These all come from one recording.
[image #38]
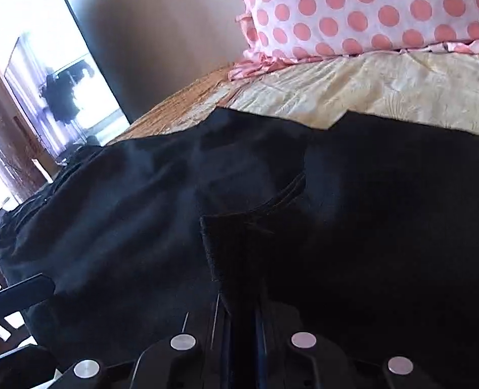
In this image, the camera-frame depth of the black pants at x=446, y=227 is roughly 0.11m.
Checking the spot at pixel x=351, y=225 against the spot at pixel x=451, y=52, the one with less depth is the spot at pixel x=351, y=225.
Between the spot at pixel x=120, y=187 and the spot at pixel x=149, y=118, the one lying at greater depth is the spot at pixel x=149, y=118.
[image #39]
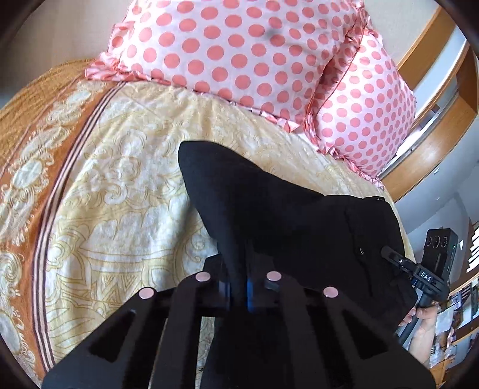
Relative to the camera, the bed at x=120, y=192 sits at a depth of 0.13m.
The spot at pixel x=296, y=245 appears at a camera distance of 0.17m.
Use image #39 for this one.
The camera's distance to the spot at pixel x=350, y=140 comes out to 0.41m.
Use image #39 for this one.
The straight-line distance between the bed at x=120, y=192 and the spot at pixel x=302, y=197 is 0.19m.
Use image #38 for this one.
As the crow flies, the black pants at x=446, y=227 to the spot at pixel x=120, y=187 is 0.26m.
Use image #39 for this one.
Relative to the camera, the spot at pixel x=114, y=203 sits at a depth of 0.12m.
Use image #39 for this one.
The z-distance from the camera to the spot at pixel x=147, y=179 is 0.15m.
